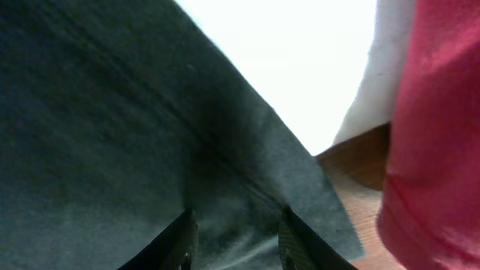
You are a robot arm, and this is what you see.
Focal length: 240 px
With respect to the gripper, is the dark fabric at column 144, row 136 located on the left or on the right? Left, that's it.
